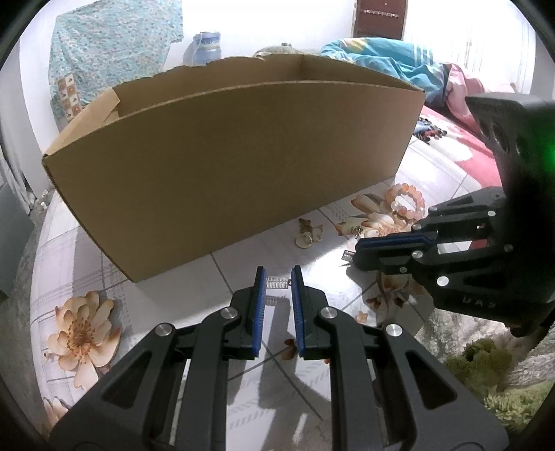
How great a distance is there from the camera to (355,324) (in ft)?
0.218

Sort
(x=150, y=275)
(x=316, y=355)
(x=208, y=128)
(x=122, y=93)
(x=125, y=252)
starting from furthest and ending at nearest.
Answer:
(x=122, y=93), (x=150, y=275), (x=125, y=252), (x=208, y=128), (x=316, y=355)

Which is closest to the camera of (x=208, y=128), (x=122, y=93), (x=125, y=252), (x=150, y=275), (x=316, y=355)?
(x=316, y=355)

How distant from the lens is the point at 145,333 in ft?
0.350

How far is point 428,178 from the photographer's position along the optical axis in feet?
0.730

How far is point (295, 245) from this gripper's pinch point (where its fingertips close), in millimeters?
37

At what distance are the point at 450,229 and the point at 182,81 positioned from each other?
328 millimetres

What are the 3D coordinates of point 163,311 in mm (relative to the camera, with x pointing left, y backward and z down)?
(78, -120, 61)

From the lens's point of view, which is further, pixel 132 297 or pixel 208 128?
pixel 132 297

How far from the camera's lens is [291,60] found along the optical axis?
0.267 m

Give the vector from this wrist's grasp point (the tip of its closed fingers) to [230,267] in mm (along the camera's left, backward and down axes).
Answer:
(35, -16, -1)

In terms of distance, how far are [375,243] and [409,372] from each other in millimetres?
104

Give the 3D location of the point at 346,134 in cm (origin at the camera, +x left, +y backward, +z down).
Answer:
(-4.7, -13.4, -6.0)

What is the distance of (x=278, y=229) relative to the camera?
171 millimetres

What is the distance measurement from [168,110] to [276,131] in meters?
0.057

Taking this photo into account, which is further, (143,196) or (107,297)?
(107,297)

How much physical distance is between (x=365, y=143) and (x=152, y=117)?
149 mm

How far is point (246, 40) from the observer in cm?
152.1

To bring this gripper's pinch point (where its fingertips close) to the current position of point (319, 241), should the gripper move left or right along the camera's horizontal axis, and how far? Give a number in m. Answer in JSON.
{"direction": "right", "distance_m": 0.032}

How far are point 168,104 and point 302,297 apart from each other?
0.099 m

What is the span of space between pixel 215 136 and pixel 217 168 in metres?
0.018

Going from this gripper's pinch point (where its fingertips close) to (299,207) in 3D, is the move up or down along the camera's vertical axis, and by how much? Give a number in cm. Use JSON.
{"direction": "up", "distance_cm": 4.5}

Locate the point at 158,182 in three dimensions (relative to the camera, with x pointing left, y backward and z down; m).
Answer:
(0.058, -0.090, -0.018)

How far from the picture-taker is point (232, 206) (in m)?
0.130

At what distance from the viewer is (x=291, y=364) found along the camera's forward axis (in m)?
0.104

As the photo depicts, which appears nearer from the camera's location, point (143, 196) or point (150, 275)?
point (143, 196)

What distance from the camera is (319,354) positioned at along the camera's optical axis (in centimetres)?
6.4
